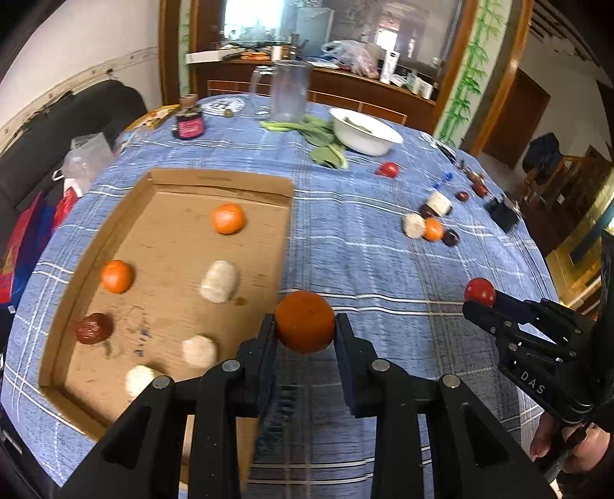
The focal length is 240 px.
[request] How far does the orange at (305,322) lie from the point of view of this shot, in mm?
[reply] approximately 107 mm
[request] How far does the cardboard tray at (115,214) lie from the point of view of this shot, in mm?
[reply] approximately 206 mm
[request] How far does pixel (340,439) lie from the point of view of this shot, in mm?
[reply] approximately 142 mm
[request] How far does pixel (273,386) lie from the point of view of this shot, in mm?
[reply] approximately 166 mm
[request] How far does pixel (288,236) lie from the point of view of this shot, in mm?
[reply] approximately 249 mm
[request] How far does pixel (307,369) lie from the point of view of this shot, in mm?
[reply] approximately 178 mm
